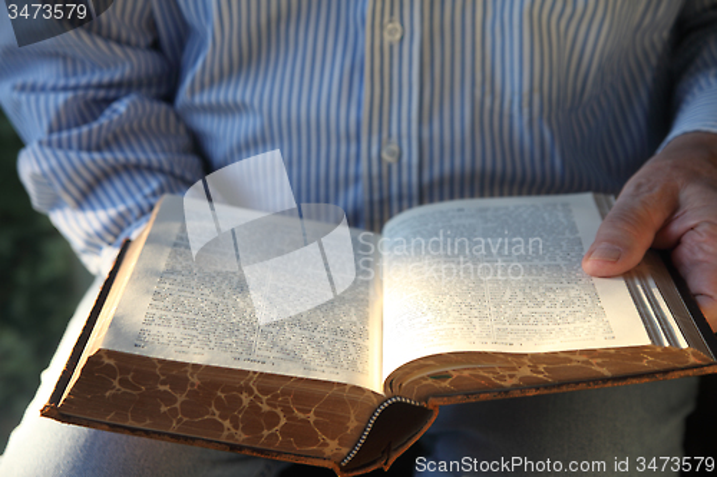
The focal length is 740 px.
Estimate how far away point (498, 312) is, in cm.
45.6
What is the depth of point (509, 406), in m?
0.53
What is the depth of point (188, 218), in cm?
51.1
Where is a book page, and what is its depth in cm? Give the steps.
Location: (231, 320)
Edge pixels: (128, 285), (377, 343)
Size in the image = √((377 - 128)² + (343 - 285)²) = 256 px
True size ≈ 15.5 cm
Distance = focal length × true size / size in the image = 740 × 15.5 / 256 = 44.8 cm
